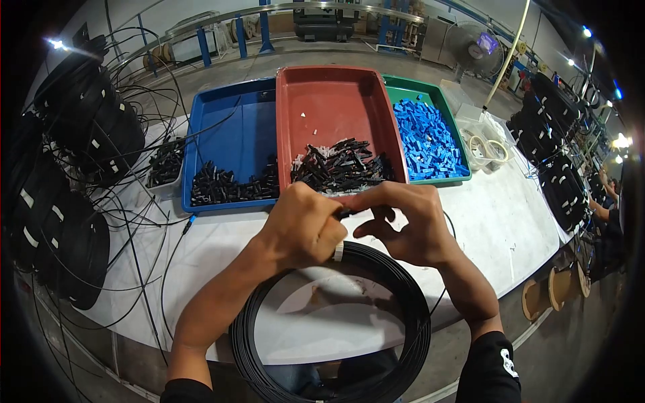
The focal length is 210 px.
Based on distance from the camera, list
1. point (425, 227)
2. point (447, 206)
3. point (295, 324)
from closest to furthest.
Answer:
1. point (425, 227)
2. point (295, 324)
3. point (447, 206)

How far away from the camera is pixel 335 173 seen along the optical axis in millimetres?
434

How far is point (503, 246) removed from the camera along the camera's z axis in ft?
1.193

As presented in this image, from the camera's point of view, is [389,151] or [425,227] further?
[389,151]

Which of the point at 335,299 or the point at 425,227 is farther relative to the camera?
the point at 335,299

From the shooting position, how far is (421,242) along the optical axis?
18.2cm

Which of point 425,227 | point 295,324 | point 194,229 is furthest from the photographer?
point 194,229

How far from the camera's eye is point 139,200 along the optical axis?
405 mm

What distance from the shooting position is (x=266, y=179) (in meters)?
0.425

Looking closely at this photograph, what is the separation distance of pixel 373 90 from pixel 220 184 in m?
0.442

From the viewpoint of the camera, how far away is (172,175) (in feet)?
1.221

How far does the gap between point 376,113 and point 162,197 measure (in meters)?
0.588

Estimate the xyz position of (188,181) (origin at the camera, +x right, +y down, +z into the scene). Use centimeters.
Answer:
(-29.5, -5.0, 39.1)

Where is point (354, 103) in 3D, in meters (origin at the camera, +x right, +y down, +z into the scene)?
(0.084, -0.253, 0.475)

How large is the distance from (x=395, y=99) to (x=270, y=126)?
1.152ft

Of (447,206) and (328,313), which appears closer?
(328,313)

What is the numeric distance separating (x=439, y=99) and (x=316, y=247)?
0.602 meters

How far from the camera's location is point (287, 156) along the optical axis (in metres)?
0.430

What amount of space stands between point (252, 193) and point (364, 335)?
34.5cm

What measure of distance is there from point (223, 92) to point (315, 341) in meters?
0.602

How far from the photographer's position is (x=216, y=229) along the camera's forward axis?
0.383 meters

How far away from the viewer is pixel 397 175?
42.1 cm

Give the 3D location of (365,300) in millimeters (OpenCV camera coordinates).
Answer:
(77, 167, 323)
